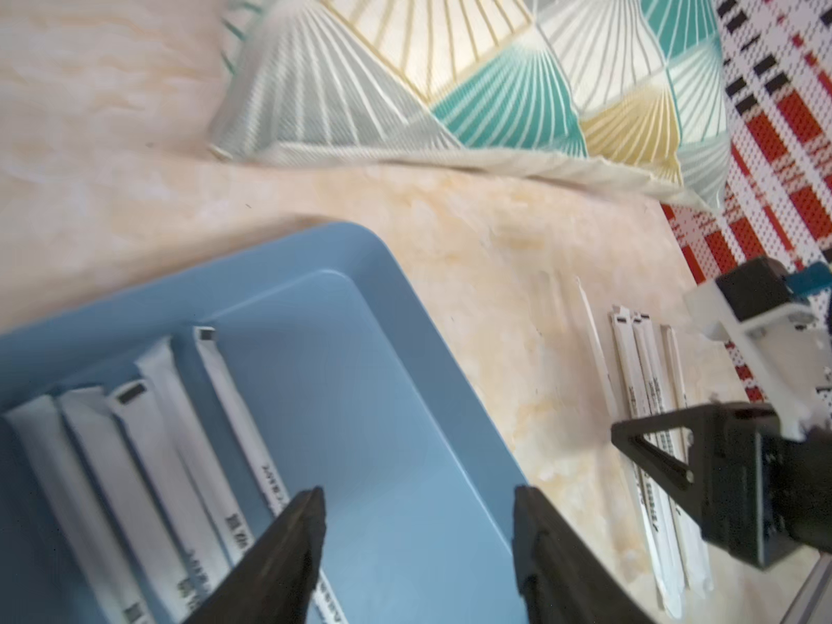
How much should the claw move across and up or down to aim at the pillow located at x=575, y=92?
Right 0.096 m and up 0.102 m
What's the approach-axis offset to the pillow from the fingertips?
0.183 m
